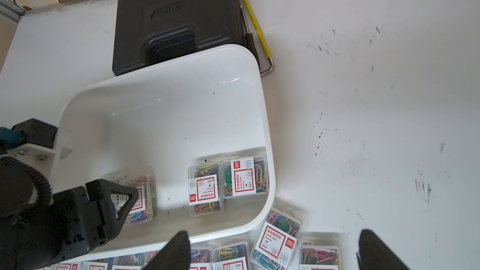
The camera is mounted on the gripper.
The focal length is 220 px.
> Align with the shallow white tray near [177, 114]: left or right?
A: left
B: right
A
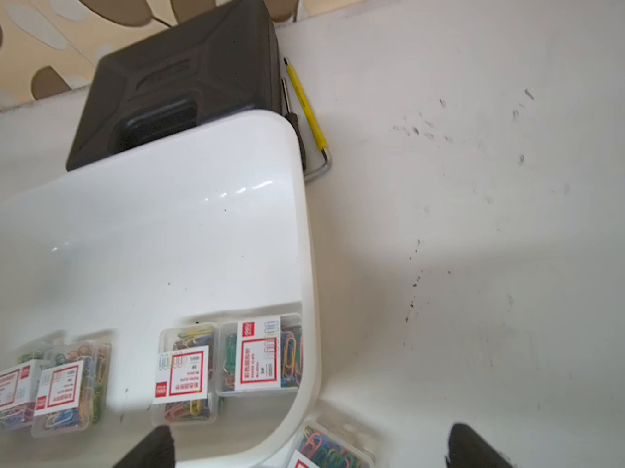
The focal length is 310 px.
> Align with the shallow white tray near [166, 237]: left or right?
A: right
B: left
B
